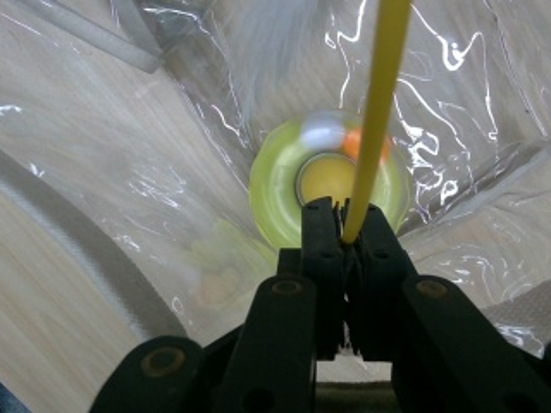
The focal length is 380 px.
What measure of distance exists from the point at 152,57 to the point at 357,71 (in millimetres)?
128

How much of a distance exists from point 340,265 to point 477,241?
22.2 cm

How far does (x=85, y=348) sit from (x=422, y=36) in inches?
12.73

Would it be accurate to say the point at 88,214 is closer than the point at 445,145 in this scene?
No

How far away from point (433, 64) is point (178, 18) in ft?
0.530

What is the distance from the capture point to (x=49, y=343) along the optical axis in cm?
29.1

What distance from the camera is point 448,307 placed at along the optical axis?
0.064 m

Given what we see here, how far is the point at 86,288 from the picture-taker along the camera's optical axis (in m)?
0.279

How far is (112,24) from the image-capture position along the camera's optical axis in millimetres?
236

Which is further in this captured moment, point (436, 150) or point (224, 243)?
point (224, 243)

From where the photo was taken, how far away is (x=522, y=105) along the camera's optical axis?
235 millimetres

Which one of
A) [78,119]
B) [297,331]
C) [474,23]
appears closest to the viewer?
[297,331]

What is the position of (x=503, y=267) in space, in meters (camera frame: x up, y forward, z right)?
(-0.045, 0.263, 0.169)

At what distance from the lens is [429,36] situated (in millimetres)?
229

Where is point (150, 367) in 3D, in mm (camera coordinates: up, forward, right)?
(-24, 57, -18)

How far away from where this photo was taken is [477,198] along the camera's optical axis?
0.797ft

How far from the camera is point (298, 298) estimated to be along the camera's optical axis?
0.231 feet
